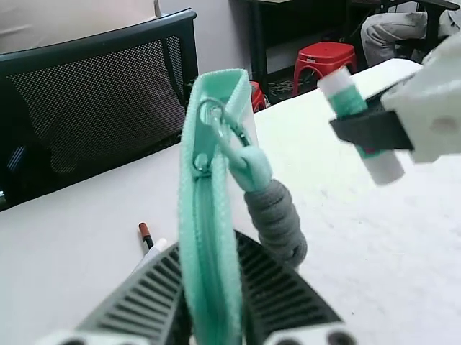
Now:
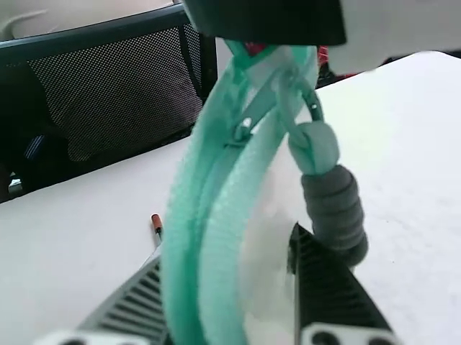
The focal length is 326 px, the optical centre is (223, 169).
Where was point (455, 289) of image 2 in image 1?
[423, 283]
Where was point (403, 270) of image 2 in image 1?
[375, 267]
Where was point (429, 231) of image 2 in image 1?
[399, 230]
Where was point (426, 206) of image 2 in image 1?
[396, 207]
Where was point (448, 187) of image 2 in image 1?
[416, 188]
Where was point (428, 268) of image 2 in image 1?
[398, 264]
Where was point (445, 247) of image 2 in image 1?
[414, 244]
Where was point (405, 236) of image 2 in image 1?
[377, 236]
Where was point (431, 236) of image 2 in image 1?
[401, 235]
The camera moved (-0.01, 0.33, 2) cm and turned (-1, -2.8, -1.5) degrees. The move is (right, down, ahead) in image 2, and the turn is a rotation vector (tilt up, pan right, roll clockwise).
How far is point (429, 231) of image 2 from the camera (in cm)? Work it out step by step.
Match in image 1: (399, 230)
Lens distortion: small
Corrected for the turn = (399, 230) rotated by (1, 2.8, 1.5) degrees = (418, 231)
Shift in x = 418 - 429 = -11 px
Pixels from centre = 418 - 223 = 195 px
Depth = (focal length * move right - pixels from centre * move ahead) / shift = (326 * (-0.01) - 195 * 2) / (-11) = (-3.26 - 390) / (-11) = -393.26 / (-11) = 35.8 cm
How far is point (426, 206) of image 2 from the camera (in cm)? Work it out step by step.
Match in image 1: (396, 207)
Lens distortion: small
Corrected for the turn = (396, 207) rotated by (1, 2.8, 1.5) degrees = (416, 207)
Shift in x = 416 - 426 = -10 px
Pixels from centre = 416 - 223 = 193 px
Depth = (focal length * move right - pixels from centre * move ahead) / shift = (326 * (-0.01) - 193 * 2) / (-10) = (-3.26 - 386) / (-10) = -389.26 / (-10) = 38.9 cm
